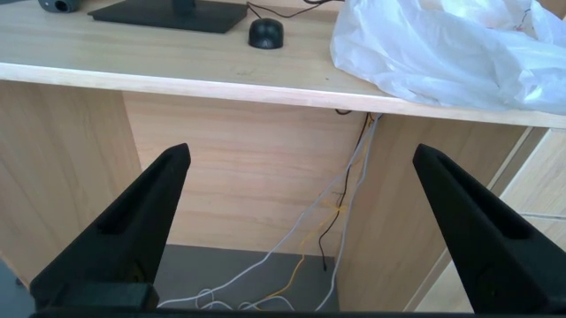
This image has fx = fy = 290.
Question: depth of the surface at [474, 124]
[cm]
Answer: That's 40.4 cm.

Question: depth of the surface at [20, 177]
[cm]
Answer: That's 53.3 cm.

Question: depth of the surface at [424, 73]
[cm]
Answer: That's 27.2 cm.

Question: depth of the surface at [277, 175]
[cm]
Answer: That's 89.8 cm.

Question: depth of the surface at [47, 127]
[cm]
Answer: That's 55.5 cm.

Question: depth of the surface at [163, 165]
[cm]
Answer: That's 11.0 cm.

